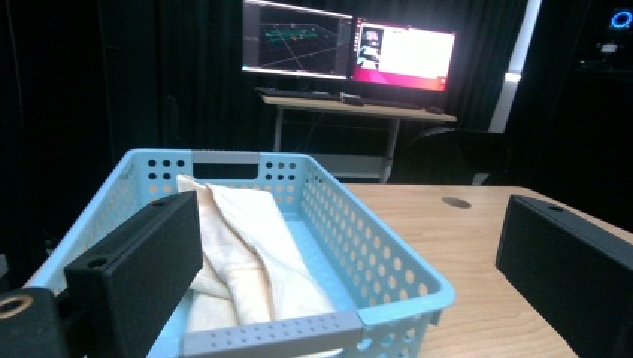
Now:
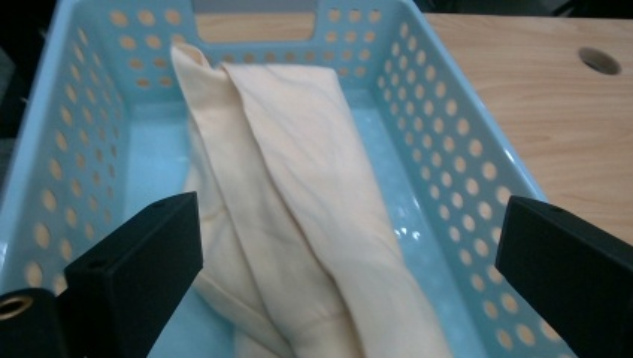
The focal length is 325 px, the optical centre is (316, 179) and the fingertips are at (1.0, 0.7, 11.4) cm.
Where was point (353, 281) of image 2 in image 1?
[267, 255]
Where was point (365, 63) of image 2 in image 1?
[291, 194]
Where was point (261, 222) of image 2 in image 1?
[217, 241]
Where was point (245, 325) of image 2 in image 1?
[201, 288]
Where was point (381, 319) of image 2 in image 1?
[284, 274]
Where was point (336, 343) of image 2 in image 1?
[255, 279]
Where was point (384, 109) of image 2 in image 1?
[307, 221]
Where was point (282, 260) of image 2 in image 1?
[227, 251]
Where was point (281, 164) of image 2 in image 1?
[233, 218]
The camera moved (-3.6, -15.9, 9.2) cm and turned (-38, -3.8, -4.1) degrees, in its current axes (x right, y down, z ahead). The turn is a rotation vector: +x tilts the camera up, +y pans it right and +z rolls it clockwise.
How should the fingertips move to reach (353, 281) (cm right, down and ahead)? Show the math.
Same point in image 1: (267, 255)
Lens distortion: small
With the camera's turn undone = (267, 255) rotated by (38, 3.8, 4.1) degrees = (290, 26)
Shift in y = 26 − 281 = -255 px
Pixels from centre = 26 − 179 = -153 px
Depth = (focal length × move down − pixels from centre × move ahead) / shift = (325 × (-15.9) − (-153) × 9.2) / (-255) = (-5167.5 − (-1407.6)) / (-255) = -3759.9 / (-255) = 14.7 cm
Right of the camera = (x − centre x) × depth / focal length = (353 − 316) × 14.7 / 325 = 1.7 cm
Down from the camera = (y − centre y) × depth / focal length = (281 − 179) × 14.7 / 325 = 4.6 cm
Offset = (right, down, depth) − fingertips = (1.7, 4.6, 14.7) − (1.0, 0.7, 11.4) = (0.7, 3.9, 3.3) cm
Is that point where the fingertips would close? no
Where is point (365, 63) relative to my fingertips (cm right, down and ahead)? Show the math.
Same point in image 1: (291, 194)
Lens distortion: small
With the camera's turn undone = (291, 194) rotated by (38, 3.8, 4.1) degrees = (318, -53)
Shift in y = -53 − 63 = -116 px
Pixels from centre = -53 − 179 = -232 px
Depth = (focal length × move down − pixels from centre × move ahead) / shift = (325 × (-15.9) − (-232) × 9.2) / (-116) = (-5167.5 − (-2134.4)) / (-116) = -3033.1 / (-116) = 26.1 cm
Right of the camera = (x − centre x) × depth / focal length = (365 − 316) × 26.1 / 325 = 3.9 cm
Down from the camera = (y − centre y) × depth / focal length = (63 − 179) × 26.1 / 325 = -9.3 cm
Offset = (right, down, depth) − fingertips = (3.9, -9.3, 26.1) − (1.0, 0.7, 11.4) = (2.9, -10.0, 14.7) cm
Is that point where the fingertips would close? no
